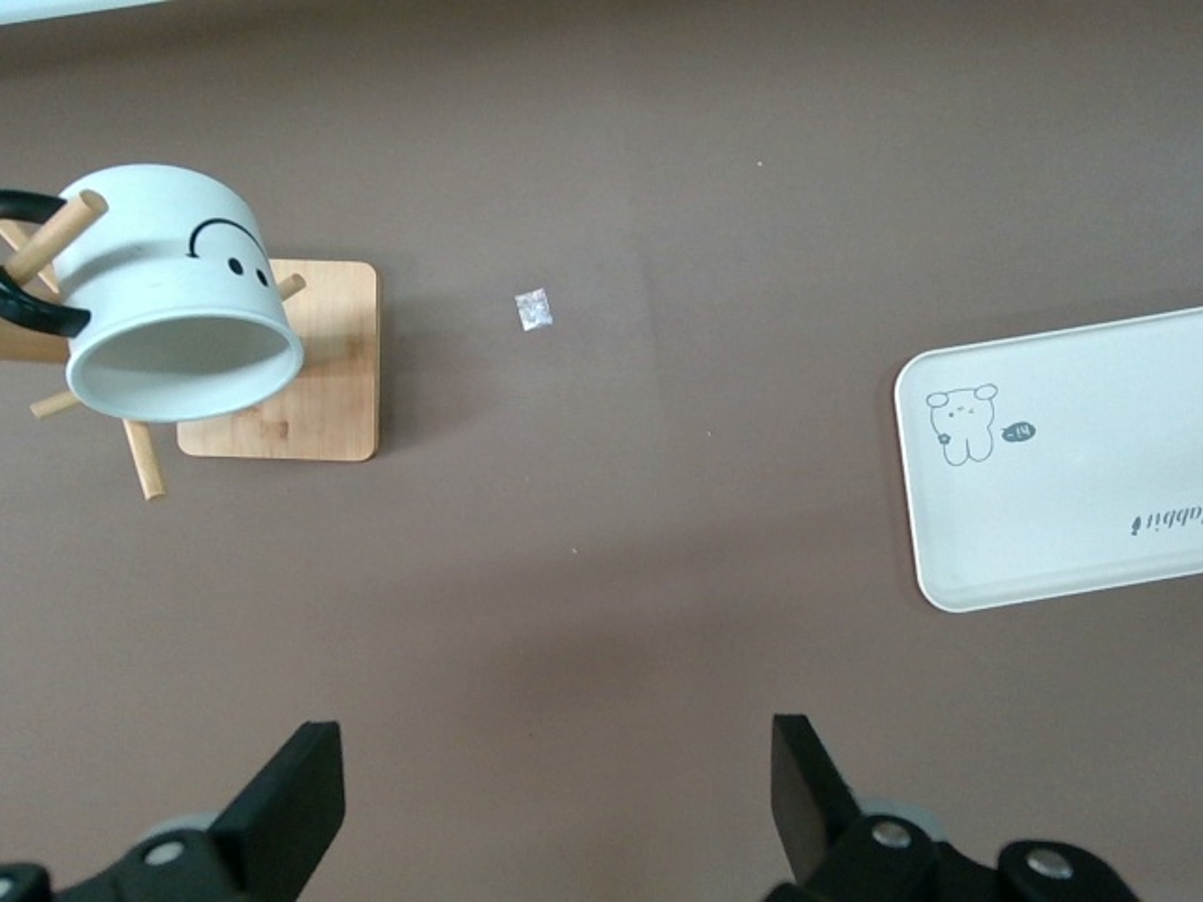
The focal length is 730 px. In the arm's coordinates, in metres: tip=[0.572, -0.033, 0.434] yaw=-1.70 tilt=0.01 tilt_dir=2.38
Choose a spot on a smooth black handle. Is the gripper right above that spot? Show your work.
Smooth black handle: pixel (23, 309)
Spot straight below the gripper: (598, 484)
Error right in the picture: about -0.212 m
Error up in the picture: about 0.115 m
Picture right, in the arm's axes = (cos(yaw), sin(yaw)) = (cos(-1.70), sin(-1.70)) = (-0.129, -0.992)
Picture up, in the arm's axes = (-sin(yaw), cos(yaw)) = (0.992, -0.129)
Move = error right * picture right + error up * picture up = -0.212 * (-0.129, -0.992) + 0.115 * (0.992, -0.129) = (0.141, 0.195) m
Goal = tip + move = (0.572, -0.033) + (0.141, 0.195) = (0.713, 0.162) m
Distance to move = sqrt(0.141^2 + 0.195^2) = 0.241 m
Lined up (within 0.02 m)? 0.241 >= 0.02, so no
